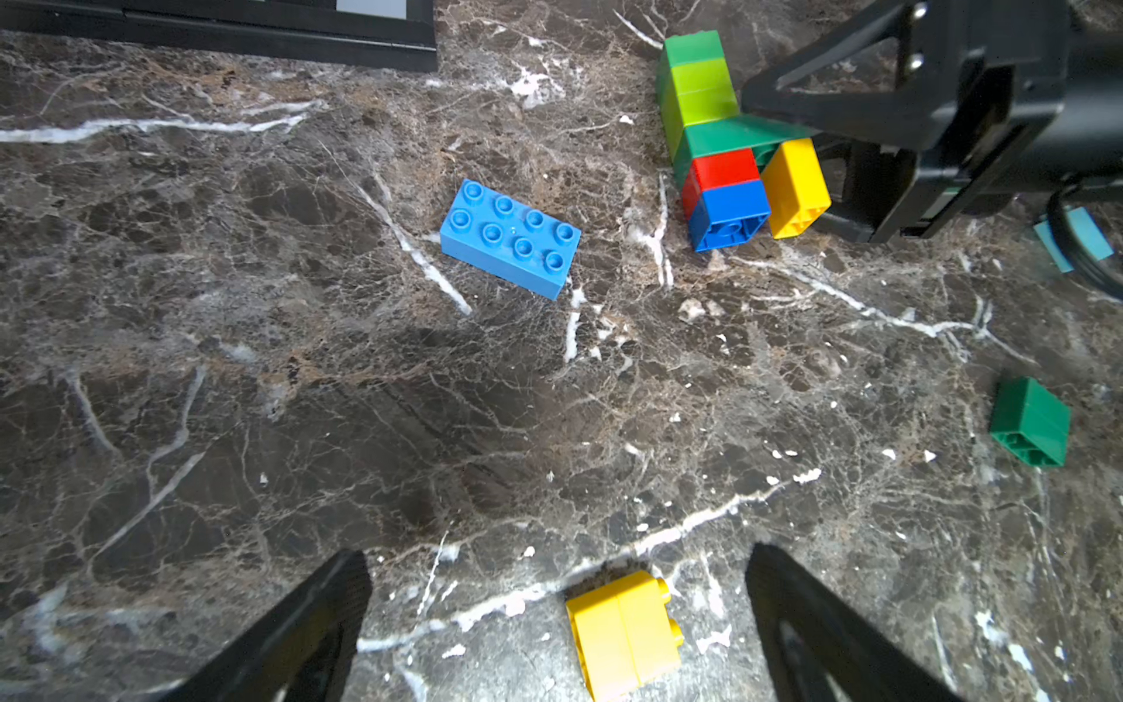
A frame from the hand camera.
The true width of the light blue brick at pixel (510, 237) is 1.4 inches.
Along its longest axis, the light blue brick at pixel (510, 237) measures 2.4 inches.
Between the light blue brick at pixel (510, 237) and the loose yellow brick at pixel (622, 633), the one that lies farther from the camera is the light blue brick.
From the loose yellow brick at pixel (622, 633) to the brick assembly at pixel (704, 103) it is 10.0 inches.
